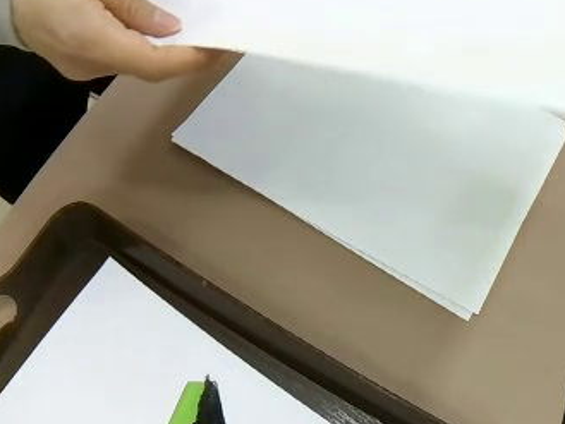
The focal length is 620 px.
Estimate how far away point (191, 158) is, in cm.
51.3
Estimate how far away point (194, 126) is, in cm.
52.6
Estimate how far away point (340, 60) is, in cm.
34.2
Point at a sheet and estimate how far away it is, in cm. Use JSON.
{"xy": [423, 177], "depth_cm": 52.9}
